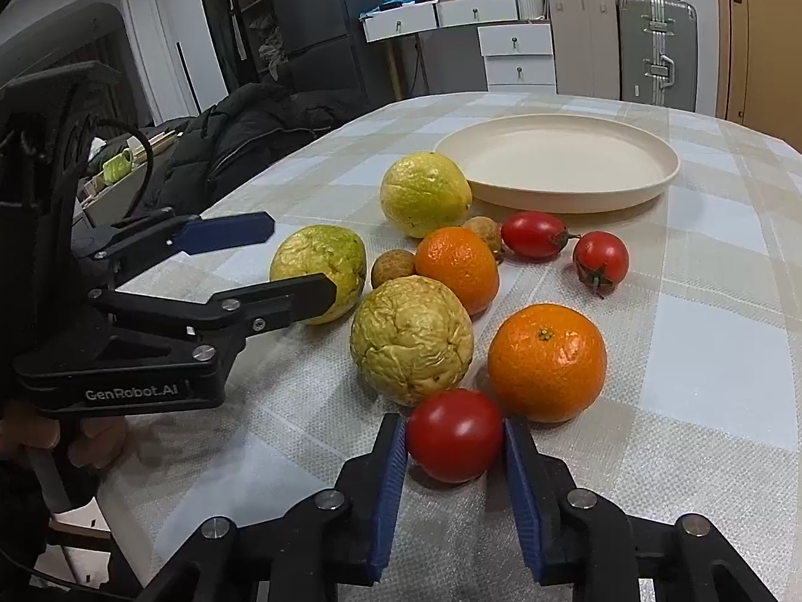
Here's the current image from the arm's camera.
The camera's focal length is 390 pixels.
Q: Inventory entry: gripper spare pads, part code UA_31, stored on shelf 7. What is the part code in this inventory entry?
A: UA_31
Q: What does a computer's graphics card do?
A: It produces the images that a computer sends to its display.
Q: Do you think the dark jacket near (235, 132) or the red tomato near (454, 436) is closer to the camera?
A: the red tomato
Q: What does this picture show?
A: It shows two black grippers with blue pads over a table of fruit and small tomatoes, with one of them holding a red tomato.
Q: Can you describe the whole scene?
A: A table with a pale checked cloth holds oranges, wrinkled yellow-green fruits, small brown round items, red tomatoes and an empty cream plate. Two black grippers reach in from the left and the bottom, and the lower one has a red tomato between its blue pads. Behind the table are white drawers, a grey suitcase and a dark padded jacket.
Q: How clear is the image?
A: The image is fairly clear and evenly lit, though a little grainy.
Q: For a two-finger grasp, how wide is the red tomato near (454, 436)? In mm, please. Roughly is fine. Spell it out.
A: thirty-one millimetres
